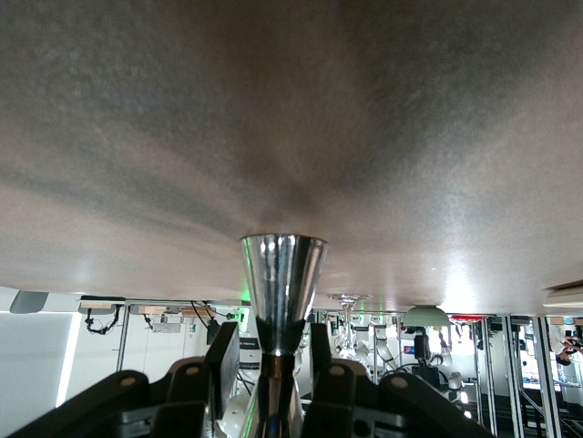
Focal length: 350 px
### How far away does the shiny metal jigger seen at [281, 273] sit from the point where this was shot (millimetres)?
about 142mm

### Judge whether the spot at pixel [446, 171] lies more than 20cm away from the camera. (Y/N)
N

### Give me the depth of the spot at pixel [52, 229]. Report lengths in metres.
about 0.14m

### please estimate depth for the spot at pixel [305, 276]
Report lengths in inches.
about 6in

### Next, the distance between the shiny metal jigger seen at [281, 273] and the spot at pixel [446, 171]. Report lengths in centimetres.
about 8cm

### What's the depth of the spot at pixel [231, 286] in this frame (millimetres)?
about 427mm

